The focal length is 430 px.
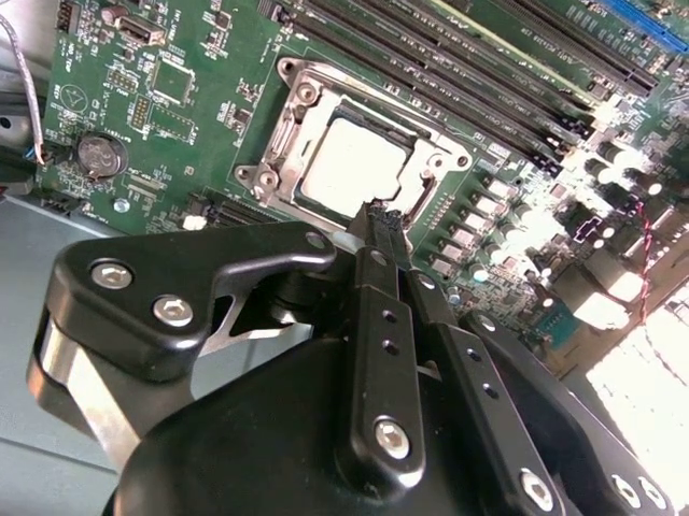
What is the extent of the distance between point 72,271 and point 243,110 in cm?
14.9

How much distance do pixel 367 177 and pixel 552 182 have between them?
9.6 cm

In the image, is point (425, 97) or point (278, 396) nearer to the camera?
point (278, 396)

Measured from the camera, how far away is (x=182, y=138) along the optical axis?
20.8 centimetres

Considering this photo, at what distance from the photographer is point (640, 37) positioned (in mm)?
183

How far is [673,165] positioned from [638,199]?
2.5cm

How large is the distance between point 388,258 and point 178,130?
0.450ft

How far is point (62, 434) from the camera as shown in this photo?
14.4cm

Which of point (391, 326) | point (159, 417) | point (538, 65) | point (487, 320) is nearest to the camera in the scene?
point (159, 417)

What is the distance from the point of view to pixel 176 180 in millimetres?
219

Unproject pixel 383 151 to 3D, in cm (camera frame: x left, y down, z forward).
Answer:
(-1.9, -4.9, 20.0)

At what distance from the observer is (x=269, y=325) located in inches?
4.30

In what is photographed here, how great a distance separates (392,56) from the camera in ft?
0.606

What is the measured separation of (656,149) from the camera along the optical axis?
208 mm

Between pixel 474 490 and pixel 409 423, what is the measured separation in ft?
0.052

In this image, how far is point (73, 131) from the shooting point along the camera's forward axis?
20.7 cm

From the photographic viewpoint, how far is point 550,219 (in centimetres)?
22.8

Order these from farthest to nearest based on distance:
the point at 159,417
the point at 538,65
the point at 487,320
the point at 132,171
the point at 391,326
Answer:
the point at 132,171 > the point at 538,65 > the point at 487,320 > the point at 391,326 > the point at 159,417

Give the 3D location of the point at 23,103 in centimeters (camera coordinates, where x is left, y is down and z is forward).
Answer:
(16.0, -7.6, 21.0)

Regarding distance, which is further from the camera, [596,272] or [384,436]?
[596,272]

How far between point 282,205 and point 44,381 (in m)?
0.156

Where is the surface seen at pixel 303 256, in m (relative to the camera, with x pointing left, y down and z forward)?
(0.010, 0.000, 0.106)
